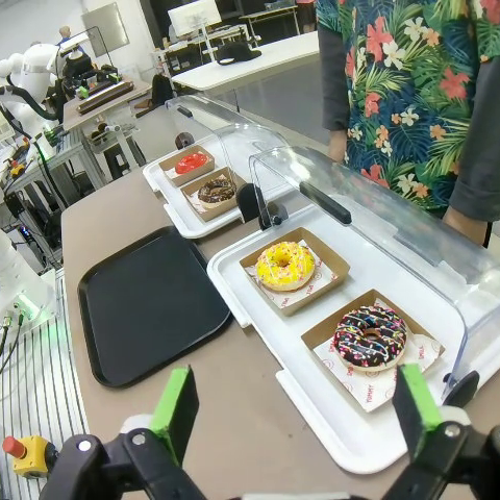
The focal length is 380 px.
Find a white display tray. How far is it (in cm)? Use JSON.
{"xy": [365, 442], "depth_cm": 37.6}
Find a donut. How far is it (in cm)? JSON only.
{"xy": [371, 333], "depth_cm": 43.5}
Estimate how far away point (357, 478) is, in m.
0.359
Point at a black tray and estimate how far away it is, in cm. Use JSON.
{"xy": [151, 304], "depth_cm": 63.9}
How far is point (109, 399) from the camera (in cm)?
51.0
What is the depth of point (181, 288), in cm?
64.9
